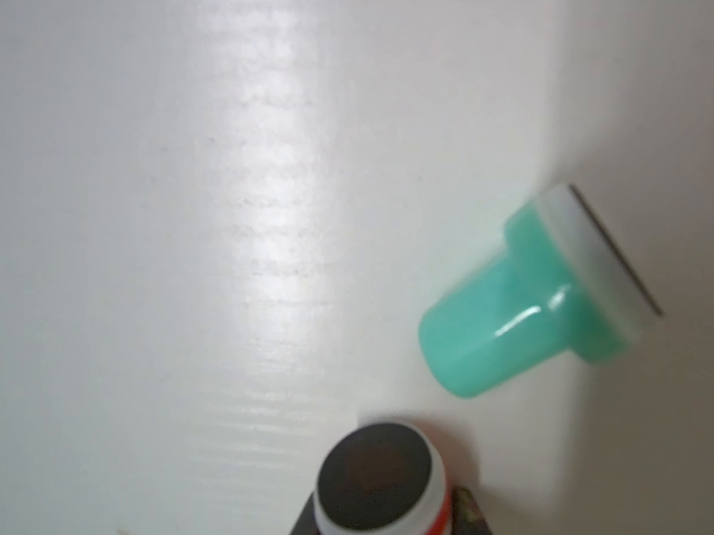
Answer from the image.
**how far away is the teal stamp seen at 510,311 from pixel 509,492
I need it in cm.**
Around 5 cm.

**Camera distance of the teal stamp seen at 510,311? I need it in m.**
0.06 m.

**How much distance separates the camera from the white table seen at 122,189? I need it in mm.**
It's roughly 87 mm from the lens.

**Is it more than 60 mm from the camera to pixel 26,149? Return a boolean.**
true

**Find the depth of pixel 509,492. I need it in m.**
It's 0.09 m away.

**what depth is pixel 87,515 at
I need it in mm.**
115 mm from the camera.

